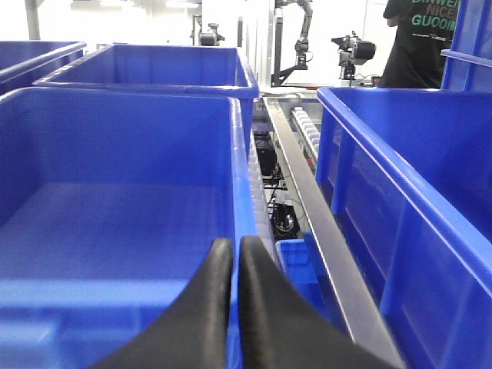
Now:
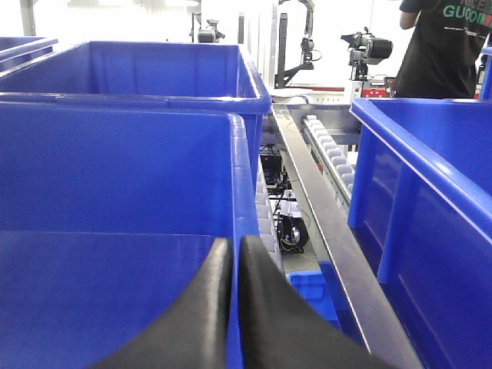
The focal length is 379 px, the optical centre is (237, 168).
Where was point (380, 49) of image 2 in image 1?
[364, 51]
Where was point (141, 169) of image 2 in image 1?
[166, 137]
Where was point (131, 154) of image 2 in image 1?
[160, 126]
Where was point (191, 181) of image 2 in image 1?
[202, 145]
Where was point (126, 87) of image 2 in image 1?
[143, 82]
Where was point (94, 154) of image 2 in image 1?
[134, 126]
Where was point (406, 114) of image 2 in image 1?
[357, 99]
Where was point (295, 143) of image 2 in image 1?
[282, 127]
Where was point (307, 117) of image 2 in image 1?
[295, 108]
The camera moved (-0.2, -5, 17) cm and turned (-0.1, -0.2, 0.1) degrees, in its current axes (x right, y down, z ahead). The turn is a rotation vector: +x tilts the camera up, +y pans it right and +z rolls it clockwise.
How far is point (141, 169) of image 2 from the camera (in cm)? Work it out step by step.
In image 1: (166, 137)
Lens distortion: small
With the camera's turn undone = (166, 137) rotated by (0.1, 0.2, -0.1) degrees = (167, 136)
Shift in y = 136 - 169 = -33 px
Pixels from centre = 136 - 168 = -32 px
Depth = (focal length × move down - pixels from centre × move ahead) / shift = (379 × (-5) - (-32) × 17) / (-33) = (-1895 - (-544)) / (-33) = -1351 / (-33) = 40.9 cm
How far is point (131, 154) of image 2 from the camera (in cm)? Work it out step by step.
In image 1: (160, 126)
Lens distortion: small
With the camera's turn undone = (160, 126) rotated by (0.1, 0.2, -0.1) degrees = (161, 125)
Shift in x = 161 - 131 = 30 px
Pixels from centre = 161 - 237 = -76 px
Depth = (focal length × move right - pixels from centre × move ahead) / shift = (379 × (-0.2) - (-76) × 17) / 30 = (-75.8 - (-1292)) / 30 = 1216.2 / 30 = 40.5 cm
